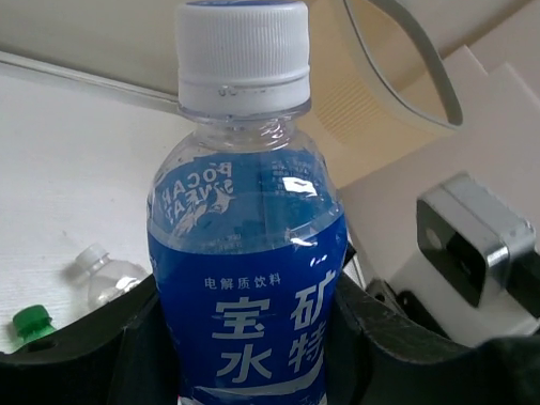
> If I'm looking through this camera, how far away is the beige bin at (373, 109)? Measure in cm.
51.8 centimeters
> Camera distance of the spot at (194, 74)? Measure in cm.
8.7 centimeters
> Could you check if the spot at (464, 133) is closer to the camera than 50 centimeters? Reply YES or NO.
NO
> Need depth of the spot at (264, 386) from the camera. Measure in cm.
10.2 centimeters
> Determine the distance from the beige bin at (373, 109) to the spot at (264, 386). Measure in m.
0.464 meters
